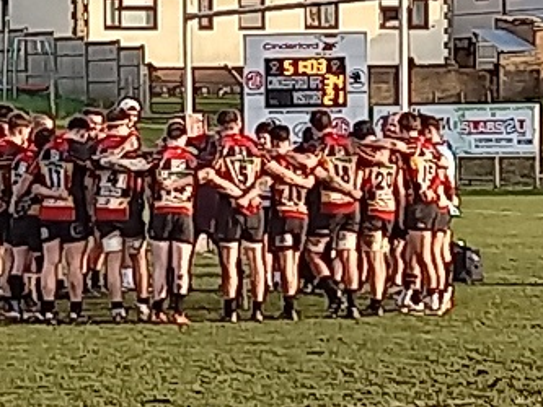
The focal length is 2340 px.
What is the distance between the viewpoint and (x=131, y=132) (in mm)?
18861

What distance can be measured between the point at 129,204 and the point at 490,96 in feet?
128

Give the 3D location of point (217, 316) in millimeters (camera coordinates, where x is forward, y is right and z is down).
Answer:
(19543, -447, 943)

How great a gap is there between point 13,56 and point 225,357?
45326 mm

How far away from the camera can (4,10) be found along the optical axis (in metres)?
66.7

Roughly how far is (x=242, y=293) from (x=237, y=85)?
42.4 metres

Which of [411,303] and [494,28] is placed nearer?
[411,303]

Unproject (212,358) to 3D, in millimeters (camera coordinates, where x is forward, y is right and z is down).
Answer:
(16575, -413, 1098)

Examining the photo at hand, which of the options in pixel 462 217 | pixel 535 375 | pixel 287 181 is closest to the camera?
pixel 535 375

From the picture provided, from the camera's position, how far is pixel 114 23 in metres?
63.4

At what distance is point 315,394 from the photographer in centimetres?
1473

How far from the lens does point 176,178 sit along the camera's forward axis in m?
18.7

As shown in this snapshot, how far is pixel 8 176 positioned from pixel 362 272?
3082 millimetres

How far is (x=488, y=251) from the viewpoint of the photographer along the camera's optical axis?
2660 cm

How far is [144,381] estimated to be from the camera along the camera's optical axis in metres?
15.4

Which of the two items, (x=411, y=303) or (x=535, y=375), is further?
(x=411, y=303)

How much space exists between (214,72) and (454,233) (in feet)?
109

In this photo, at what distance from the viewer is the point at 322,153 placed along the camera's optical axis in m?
19.2

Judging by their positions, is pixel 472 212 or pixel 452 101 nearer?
pixel 472 212

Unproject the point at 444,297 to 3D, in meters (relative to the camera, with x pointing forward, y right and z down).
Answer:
(19.89, 1.47, 0.80)

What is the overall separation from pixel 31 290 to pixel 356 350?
147 inches

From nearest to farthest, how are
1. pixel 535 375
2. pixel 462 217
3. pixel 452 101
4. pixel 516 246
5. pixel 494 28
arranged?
pixel 535 375, pixel 516 246, pixel 462 217, pixel 452 101, pixel 494 28

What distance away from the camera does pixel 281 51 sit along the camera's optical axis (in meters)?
31.1
